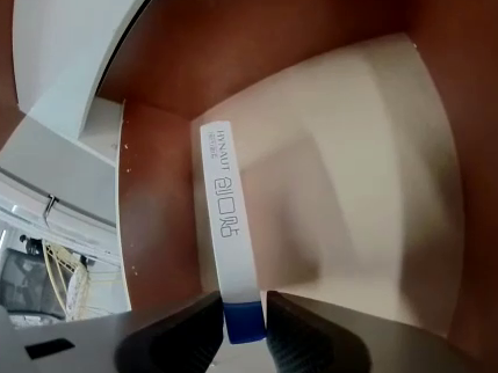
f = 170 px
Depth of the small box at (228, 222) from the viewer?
98 mm
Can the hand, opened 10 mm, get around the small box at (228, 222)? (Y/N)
N
